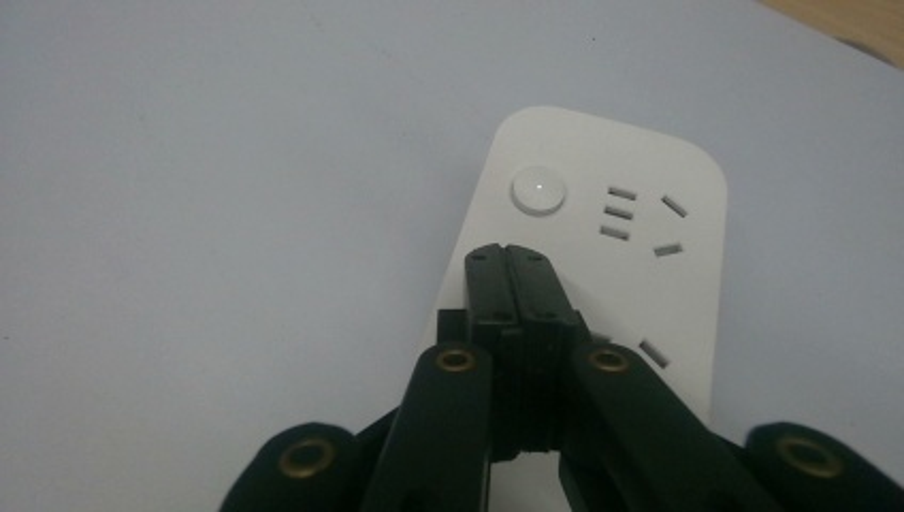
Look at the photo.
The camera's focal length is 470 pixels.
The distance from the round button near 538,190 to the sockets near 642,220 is 2.9 centimetres.
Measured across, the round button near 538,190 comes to 1.5 centimetres.
